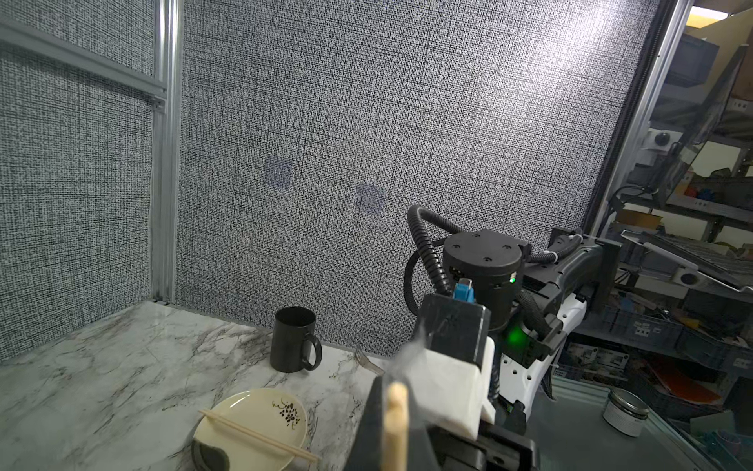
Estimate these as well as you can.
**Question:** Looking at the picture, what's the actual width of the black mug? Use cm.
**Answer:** 8.5

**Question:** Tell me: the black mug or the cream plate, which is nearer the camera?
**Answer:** cream plate

